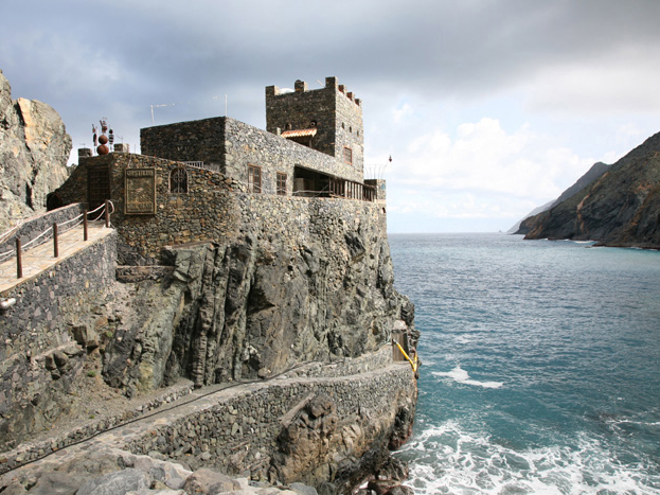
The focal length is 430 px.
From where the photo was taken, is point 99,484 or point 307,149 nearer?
point 99,484

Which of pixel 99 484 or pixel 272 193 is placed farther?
pixel 272 193

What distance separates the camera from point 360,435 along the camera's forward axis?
22358 mm

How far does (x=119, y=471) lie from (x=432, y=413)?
75.0 feet

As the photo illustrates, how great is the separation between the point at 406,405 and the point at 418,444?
89.6 inches

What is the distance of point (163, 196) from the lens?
770 inches

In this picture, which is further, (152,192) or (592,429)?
(592,429)

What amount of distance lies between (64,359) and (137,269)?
537cm

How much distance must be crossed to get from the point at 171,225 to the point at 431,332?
3509 centimetres

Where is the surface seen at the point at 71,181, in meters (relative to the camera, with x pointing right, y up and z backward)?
(-12.59, 3.20, -20.78)

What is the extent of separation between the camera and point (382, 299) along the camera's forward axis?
1234 inches

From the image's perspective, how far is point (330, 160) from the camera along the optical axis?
3208cm

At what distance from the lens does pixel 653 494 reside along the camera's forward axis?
20.8 metres

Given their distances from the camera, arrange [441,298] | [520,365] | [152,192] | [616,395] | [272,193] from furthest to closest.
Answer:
[441,298], [520,365], [616,395], [272,193], [152,192]

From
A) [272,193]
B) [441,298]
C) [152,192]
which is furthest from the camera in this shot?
[441,298]

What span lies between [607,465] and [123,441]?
23590mm

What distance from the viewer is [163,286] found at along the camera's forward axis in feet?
60.8

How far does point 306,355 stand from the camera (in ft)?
74.6

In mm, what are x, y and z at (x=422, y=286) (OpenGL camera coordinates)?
(16219, -6900, -77229)

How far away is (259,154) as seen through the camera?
24.5 meters

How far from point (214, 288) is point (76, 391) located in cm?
653

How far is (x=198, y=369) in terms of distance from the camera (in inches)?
723

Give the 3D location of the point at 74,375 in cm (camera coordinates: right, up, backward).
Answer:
(-886, -444, -1481)
